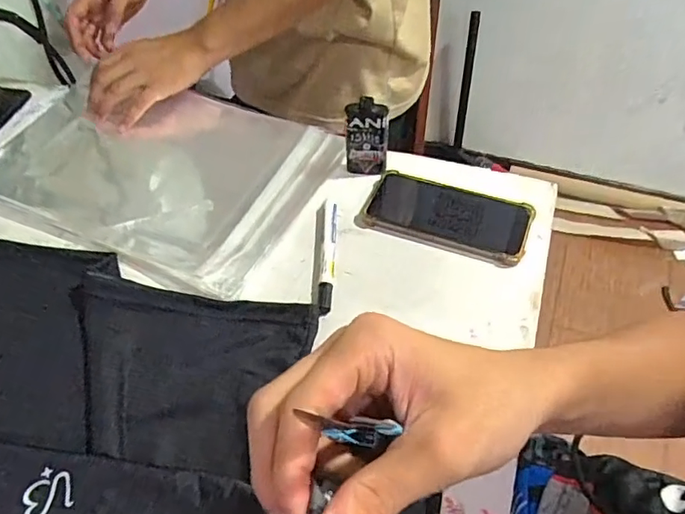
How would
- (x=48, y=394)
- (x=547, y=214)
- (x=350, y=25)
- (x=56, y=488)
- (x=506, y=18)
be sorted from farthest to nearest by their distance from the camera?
(x=506, y=18)
(x=350, y=25)
(x=547, y=214)
(x=48, y=394)
(x=56, y=488)

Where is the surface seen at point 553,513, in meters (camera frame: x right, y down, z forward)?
(0.169, 0.205, 0.431)

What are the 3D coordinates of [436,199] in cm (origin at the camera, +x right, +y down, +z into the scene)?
(10.0, -6.2, 57.1)

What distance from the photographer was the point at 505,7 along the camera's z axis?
1.398 metres

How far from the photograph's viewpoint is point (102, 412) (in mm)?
431

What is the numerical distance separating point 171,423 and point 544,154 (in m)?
1.623

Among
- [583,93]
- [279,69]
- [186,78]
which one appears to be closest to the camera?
[186,78]

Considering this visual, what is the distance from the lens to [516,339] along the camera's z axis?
0.475 m

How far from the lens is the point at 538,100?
1.669 metres

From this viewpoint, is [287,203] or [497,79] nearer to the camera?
[287,203]

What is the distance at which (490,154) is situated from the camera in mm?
1815

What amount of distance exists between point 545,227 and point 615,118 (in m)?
1.291

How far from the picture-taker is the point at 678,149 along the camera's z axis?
1618mm

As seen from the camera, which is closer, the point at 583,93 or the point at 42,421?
the point at 42,421

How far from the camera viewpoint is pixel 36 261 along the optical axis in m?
0.531

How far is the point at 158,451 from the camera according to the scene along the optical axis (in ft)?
1.312

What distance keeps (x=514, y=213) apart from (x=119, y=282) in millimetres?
396

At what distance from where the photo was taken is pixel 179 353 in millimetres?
469

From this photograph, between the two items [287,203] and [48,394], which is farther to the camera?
[287,203]

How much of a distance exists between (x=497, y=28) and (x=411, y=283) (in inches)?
48.16

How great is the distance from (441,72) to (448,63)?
0.032 metres

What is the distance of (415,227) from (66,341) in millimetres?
345

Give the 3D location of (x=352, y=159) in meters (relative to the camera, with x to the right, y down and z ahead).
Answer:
(0.011, -0.109, 0.597)
